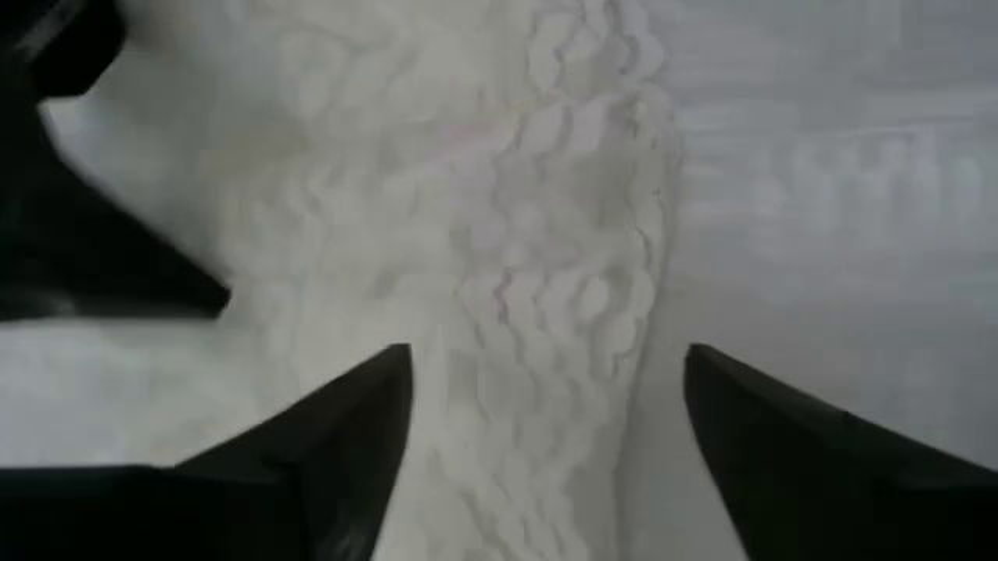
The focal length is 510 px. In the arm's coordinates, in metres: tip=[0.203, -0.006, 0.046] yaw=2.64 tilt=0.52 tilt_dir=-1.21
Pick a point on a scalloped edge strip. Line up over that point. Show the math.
Scalloped edge strip: at (577, 265)
Going straight down, the gripper lands at: (599, 338)
Error right in the image ≈ -0.006 m
Error up in the image ≈ 0.022 m
Image right, in the arm's axes = (cos(yaw), sin(yaw)) = (cos(2.64), sin(2.64)) = (-0.877, 0.481)
Image up, in the arm's axes = (-sin(yaw), cos(yaw)) = (-0.481, -0.877)
Move = error right · image right + error up · image up = -0.006 · (-0.877, 0.481) + 0.022 · (-0.481, -0.877) = (-0.005, -0.022) m
New position = tip + move = (0.203, -0.006) + (-0.005, -0.022) = (0.198, -0.028) m
Distance to move = √((-0.005)² + (-0.022)²) = 0.023 m
Lined up to begin with (within 0.02 m)? 0.023 ≥ 0.02, so no
